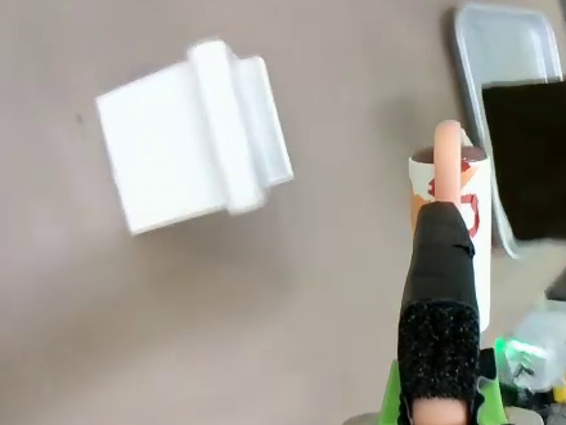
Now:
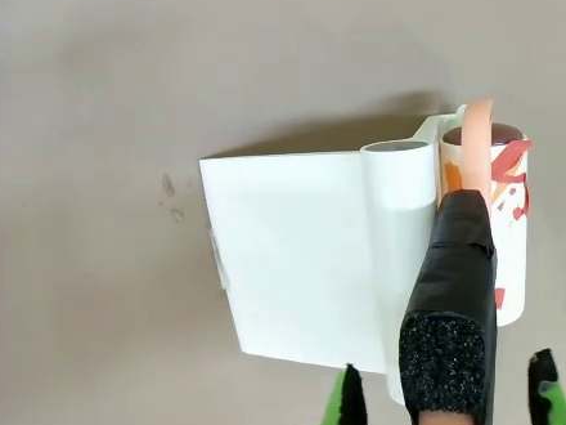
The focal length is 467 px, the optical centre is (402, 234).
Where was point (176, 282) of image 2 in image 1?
[80, 183]
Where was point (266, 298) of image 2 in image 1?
[139, 178]
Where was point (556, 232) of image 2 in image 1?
[347, 140]
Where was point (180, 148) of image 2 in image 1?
[78, 93]
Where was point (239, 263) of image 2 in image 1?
[120, 160]
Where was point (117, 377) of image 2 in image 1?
[42, 264]
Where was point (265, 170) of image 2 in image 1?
[131, 90]
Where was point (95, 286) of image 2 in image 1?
[27, 191]
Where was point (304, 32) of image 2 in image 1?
[146, 19]
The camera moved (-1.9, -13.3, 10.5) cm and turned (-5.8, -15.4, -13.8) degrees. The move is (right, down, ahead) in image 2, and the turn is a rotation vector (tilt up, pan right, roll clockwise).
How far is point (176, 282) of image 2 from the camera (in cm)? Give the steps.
In image 1: (80, 183)
Lens distortion: too large to triangulate
Depth ≈ 20.8 cm
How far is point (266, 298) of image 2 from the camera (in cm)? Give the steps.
In image 1: (139, 178)
Lens distortion: too large to triangulate
Depth ≈ 21.2 cm
